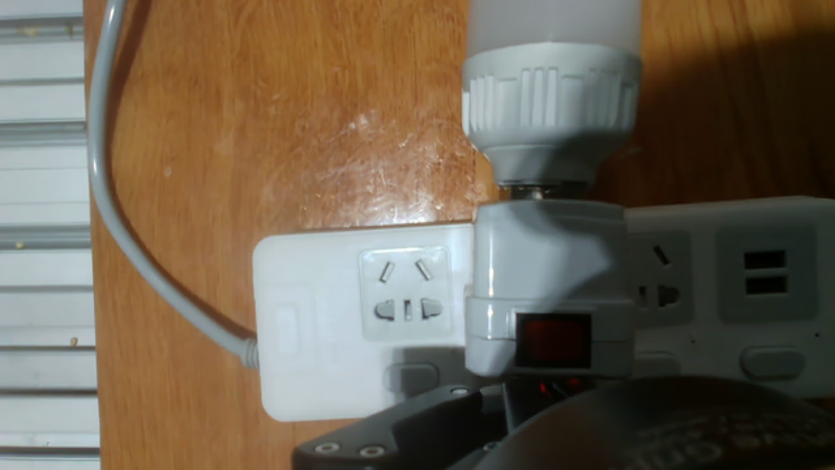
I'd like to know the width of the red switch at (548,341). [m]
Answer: 0.018 meters.
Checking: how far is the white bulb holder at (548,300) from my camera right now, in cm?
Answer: 15.0 centimeters.
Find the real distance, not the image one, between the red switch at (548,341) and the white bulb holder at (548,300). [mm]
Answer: 10 millimeters.
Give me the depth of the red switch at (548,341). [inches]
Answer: 5.9 inches.
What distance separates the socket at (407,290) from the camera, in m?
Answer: 0.218 meters.
